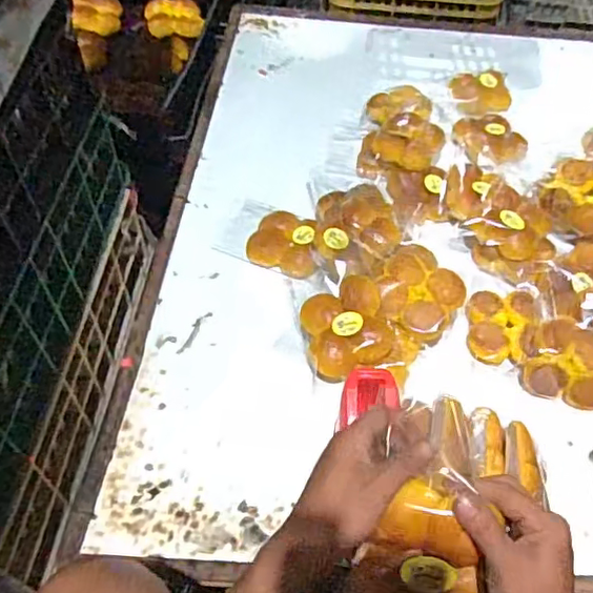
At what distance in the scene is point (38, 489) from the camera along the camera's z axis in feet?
2.129

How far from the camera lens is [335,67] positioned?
1314 millimetres

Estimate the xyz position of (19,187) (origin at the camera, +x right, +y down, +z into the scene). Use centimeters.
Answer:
(-25.0, -9.6, 61.1)

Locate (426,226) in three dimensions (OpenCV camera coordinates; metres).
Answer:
(0.214, -0.108, 0.972)

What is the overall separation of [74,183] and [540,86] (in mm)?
999

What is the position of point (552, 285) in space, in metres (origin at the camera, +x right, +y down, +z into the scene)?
(0.376, -0.014, 0.851)

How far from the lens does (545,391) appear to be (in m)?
0.759

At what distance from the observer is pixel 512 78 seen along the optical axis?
129.7cm

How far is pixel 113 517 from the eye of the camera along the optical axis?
2.372ft

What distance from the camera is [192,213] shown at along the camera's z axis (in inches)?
40.38

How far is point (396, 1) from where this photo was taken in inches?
59.10

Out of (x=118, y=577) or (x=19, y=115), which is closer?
(x=118, y=577)

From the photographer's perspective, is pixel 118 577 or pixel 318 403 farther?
pixel 318 403

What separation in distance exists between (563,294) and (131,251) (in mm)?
614

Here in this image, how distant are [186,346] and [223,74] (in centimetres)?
65.7

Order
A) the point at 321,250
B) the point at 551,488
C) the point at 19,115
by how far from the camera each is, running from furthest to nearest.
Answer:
1. the point at 321,250
2. the point at 551,488
3. the point at 19,115

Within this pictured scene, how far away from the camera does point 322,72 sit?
4.281ft

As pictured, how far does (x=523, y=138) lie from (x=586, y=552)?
0.745 meters

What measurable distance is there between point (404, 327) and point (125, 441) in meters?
0.385

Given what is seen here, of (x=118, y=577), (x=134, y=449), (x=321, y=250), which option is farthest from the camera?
(x=321, y=250)

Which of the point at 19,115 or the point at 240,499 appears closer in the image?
the point at 19,115

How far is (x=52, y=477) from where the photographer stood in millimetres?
680

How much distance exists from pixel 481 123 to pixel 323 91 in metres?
0.326
